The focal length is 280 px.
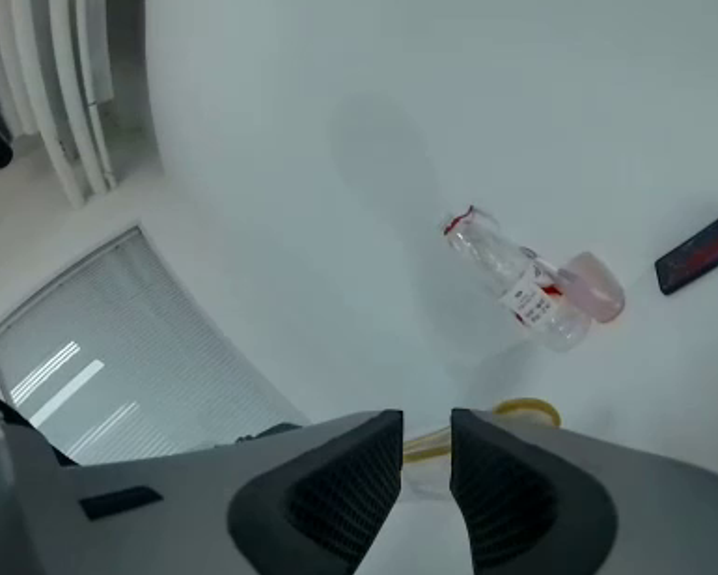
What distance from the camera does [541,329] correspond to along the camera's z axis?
39.0 cm

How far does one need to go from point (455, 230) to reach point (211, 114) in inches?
35.52

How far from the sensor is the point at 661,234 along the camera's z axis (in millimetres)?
246

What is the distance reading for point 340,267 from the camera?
0.767 metres

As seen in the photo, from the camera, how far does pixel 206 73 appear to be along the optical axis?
2.407ft

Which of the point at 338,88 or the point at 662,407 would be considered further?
the point at 338,88

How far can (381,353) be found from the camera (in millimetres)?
855

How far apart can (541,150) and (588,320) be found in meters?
0.285

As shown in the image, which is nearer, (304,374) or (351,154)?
(351,154)

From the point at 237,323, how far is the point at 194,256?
0.413 meters

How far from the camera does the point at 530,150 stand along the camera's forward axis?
1.051 ft

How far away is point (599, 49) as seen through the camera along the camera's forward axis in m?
0.187

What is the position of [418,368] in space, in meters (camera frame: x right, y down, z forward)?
(0.164, 0.235, 0.782)

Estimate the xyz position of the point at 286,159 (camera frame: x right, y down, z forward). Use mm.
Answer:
(-194, -319, 691)

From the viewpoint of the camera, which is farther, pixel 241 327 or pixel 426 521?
pixel 241 327

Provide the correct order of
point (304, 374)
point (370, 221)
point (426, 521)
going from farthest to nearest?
point (304, 374), point (370, 221), point (426, 521)

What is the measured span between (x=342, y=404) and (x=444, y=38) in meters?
1.346

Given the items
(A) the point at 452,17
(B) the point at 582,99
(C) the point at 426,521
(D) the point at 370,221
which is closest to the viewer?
(B) the point at 582,99

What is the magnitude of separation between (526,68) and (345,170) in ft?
1.311

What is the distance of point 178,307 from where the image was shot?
52.77 inches

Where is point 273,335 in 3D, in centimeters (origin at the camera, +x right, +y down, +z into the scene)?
(-38.4, 21.1, 127.8)

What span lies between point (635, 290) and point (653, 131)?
0.239m

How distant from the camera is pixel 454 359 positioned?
2.219ft
